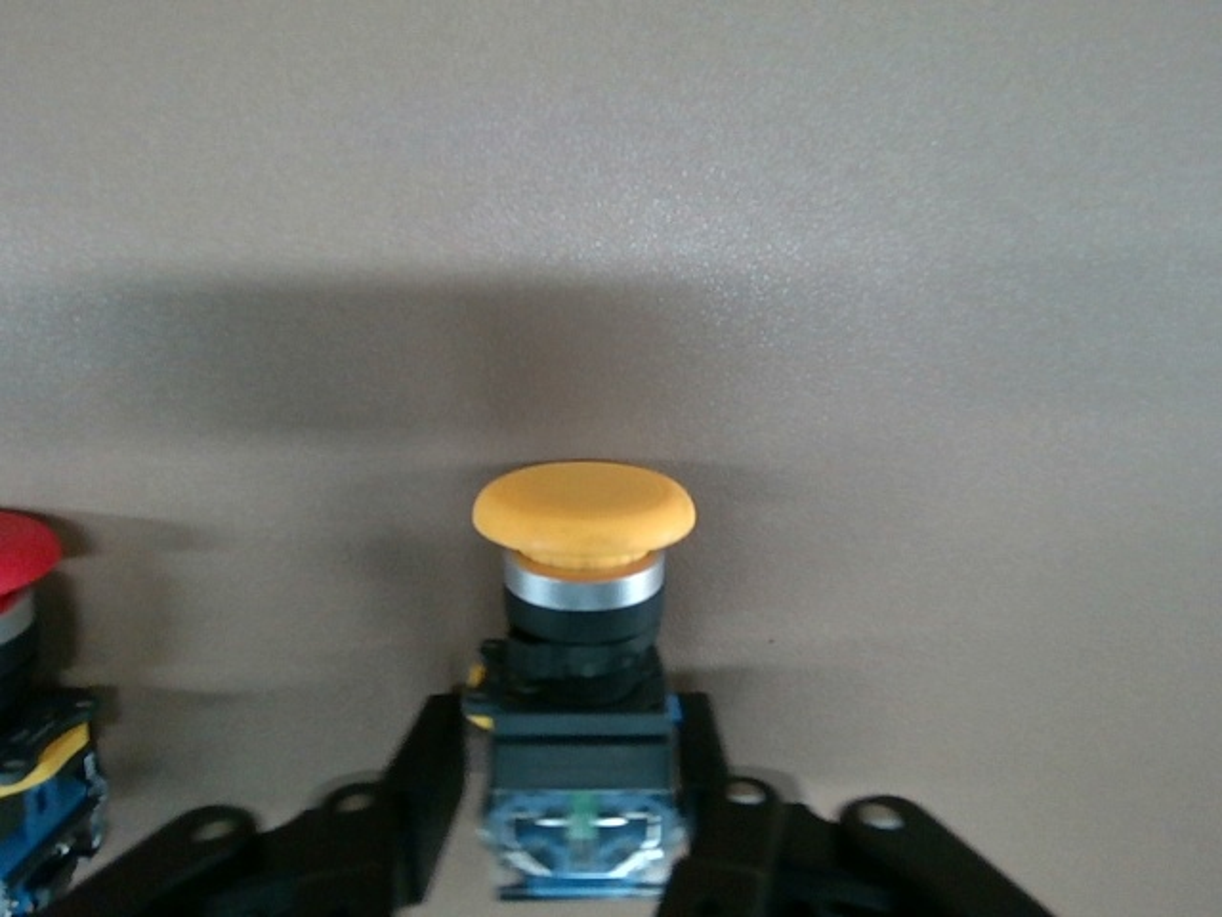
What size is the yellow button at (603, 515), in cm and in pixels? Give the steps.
Physical span ≈ 3.9 cm
Endpoints: (474, 515), (694, 515)
Apparent span = 694 − 474 = 220 px
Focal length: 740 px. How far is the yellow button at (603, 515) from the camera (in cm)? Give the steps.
Distance = focal length × physical span ÷ apparent span = 740 × 3.9 ÷ 220 = 13.1 cm
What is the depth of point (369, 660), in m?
0.156
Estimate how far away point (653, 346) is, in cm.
14.5
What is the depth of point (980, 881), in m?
0.093
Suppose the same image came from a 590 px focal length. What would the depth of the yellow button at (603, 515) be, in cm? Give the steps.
Distance = focal length × physical span ÷ apparent span = 590 × 3.9 ÷ 220 = 10.5 cm
